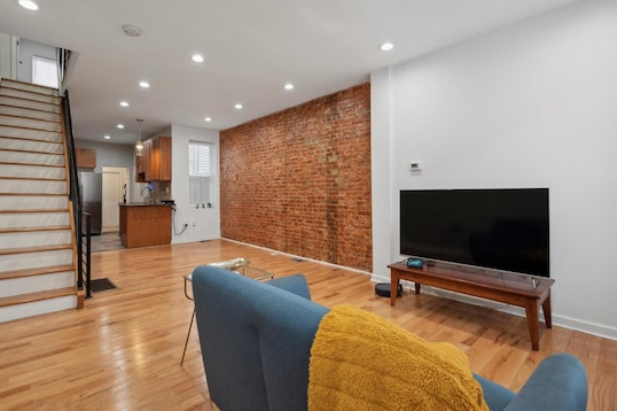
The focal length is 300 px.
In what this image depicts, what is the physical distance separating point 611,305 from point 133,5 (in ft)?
15.3

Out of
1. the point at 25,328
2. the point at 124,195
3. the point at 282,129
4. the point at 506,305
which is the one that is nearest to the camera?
the point at 25,328

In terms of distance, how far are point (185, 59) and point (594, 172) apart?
418 centimetres

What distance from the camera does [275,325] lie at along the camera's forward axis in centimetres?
88

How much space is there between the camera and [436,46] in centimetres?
328

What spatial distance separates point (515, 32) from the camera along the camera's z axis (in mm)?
2893

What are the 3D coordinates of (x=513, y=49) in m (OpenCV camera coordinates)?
(1.94, -1.50, 2.91)

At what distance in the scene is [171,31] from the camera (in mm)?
2785

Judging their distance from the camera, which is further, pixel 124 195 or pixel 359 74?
pixel 124 195

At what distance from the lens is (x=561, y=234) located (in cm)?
277

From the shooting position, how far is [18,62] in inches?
252

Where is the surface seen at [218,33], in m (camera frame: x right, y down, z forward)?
(-0.92, -1.74, 2.87)

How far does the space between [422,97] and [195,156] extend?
545cm

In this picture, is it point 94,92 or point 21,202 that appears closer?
point 21,202

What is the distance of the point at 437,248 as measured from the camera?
320 centimetres

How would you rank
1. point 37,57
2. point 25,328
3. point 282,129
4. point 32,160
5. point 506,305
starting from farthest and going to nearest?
point 37,57, point 282,129, point 32,160, point 506,305, point 25,328

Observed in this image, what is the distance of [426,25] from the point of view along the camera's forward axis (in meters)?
2.85

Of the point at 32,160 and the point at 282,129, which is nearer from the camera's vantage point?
the point at 32,160

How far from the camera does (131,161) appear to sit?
9.07 metres

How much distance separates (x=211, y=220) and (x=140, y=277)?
11.3 feet

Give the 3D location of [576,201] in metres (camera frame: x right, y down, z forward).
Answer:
(2.26, -0.05, 2.69)

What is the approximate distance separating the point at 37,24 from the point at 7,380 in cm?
301

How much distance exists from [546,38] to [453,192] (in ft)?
5.12
